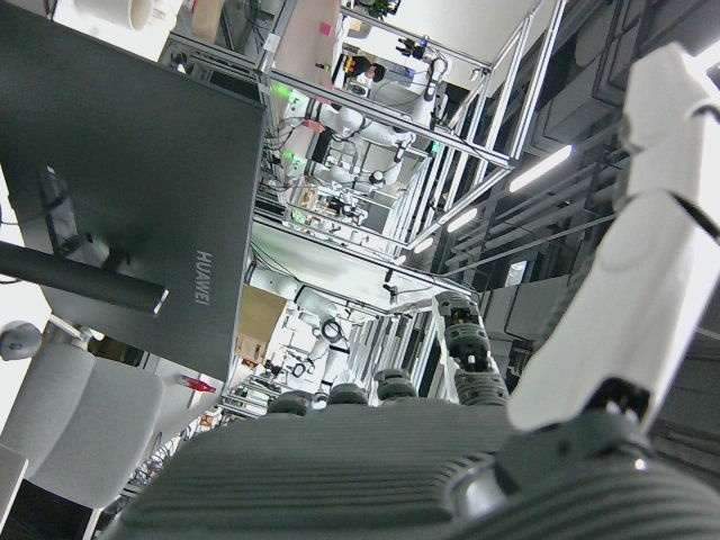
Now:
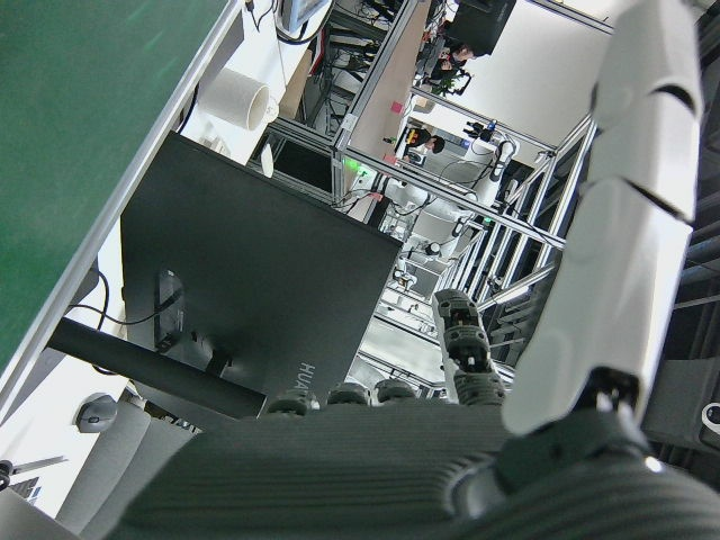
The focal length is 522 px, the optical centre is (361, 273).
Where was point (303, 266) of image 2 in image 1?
[178, 144]
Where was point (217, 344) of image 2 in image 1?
[113, 242]
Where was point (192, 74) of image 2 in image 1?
out of view
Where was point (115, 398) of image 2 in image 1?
[38, 327]
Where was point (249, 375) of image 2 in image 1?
[152, 272]
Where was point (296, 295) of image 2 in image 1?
[178, 177]
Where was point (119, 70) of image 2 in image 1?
out of view
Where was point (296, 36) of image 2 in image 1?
out of view
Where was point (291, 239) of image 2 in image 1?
[161, 115]
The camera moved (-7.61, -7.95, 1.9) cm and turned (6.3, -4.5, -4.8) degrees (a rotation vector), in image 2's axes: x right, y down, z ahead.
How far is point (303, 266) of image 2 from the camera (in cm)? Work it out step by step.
In image 1: (178, 144)
Lens distortion: small
With the camera's turn undone = (178, 144) rotated by (-6.3, 4.5, 4.8) degrees = (235, 193)
Parallax in y = 193 − 266 = -73 px
Pixels from centre = 193 − 273 = -80 px
Depth = (focal length × move down − pixels from centre × move ahead) / parallax = (522 × (-7.95) − (-80) × 1.9) / (-73) = (-4149.9 − (-152)) / (-73) = -3997.9 / (-73) = 54.8 cm
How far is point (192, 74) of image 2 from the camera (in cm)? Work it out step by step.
In image 1: out of view, so can't triangulate
Depth ≈ 26.4 cm
